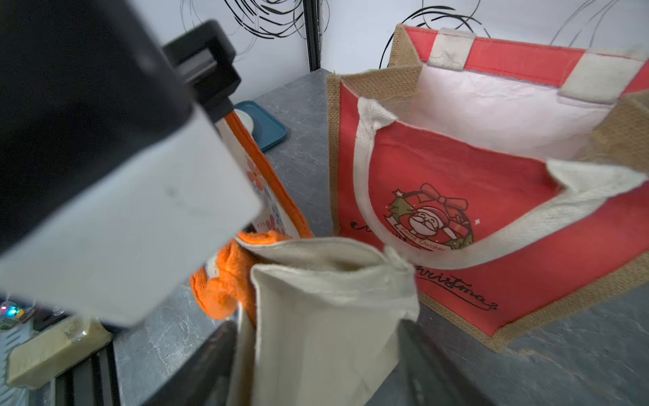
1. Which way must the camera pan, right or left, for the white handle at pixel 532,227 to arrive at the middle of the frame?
right
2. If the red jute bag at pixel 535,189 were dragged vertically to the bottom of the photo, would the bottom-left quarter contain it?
no
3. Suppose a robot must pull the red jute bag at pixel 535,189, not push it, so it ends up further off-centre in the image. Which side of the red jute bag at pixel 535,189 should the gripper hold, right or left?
right
